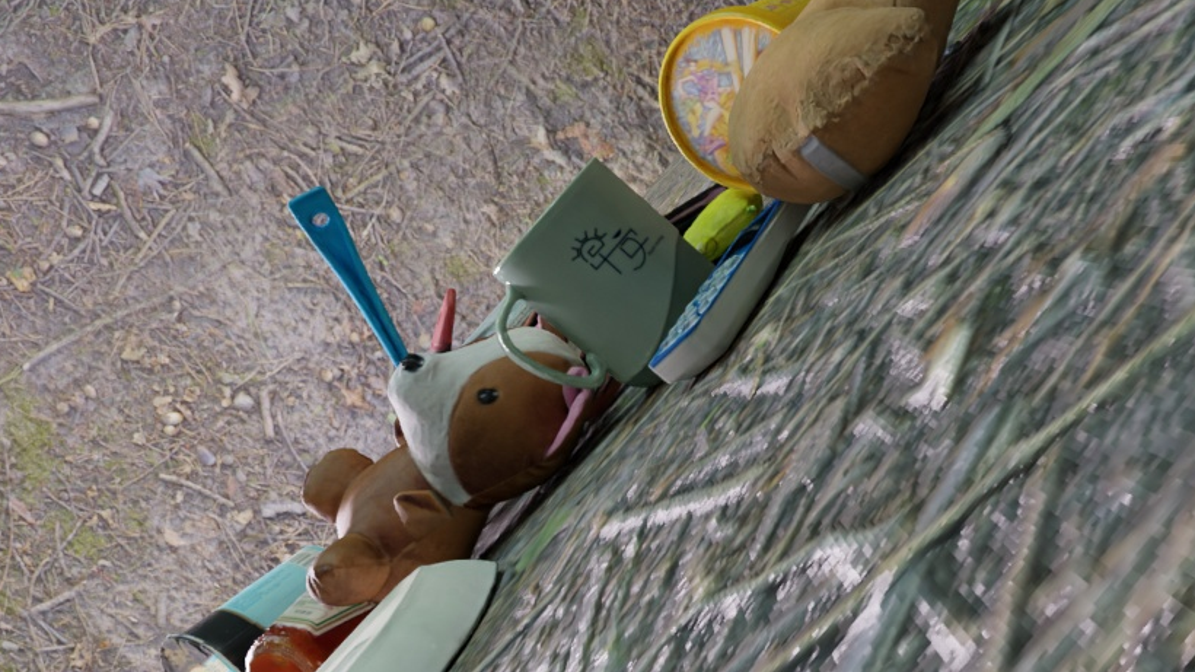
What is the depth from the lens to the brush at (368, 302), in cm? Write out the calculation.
Edge pixels: (305, 190), (466, 501)
True size across the line of sight ≈ 22.6 cm
Size in the image = √((466 - 305)² + (501 - 190)²) = 350 px
Focal length ≈ 1340 px
Depth = focal length · true size / size in the image = 1340 · 22.6 / 350 = 86.5 cm
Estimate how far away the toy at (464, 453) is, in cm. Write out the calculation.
Edge pixels: (309, 594), (570, 344)
True size across the line of sight ≈ 21.1 cm
Size in the image = √((570 - 309)² + (594 - 344)²) = 361 px
Depth = focal length · true size / size in the image = 1340 · 21.1 / 361 = 78.3 cm
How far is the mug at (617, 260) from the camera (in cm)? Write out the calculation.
Edge pixels: (508, 253), (660, 381)
True size across the line of sight ≈ 10.7 cm
Size in the image = √((660 - 508)² + (381 - 253)²) = 199 px
Depth = focal length · true size / size in the image = 1340 · 10.7 / 199 = 72.1 cm
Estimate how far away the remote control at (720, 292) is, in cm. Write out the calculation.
Edge pixels: (792, 203), (669, 383)
True size across the line of sight ≈ 10.7 cm
Size in the image = √((792 - 669)² + (383 - 203)²) = 218 px
Depth = focal length · true size / size in the image = 1340 · 10.7 / 218 = 65.8 cm
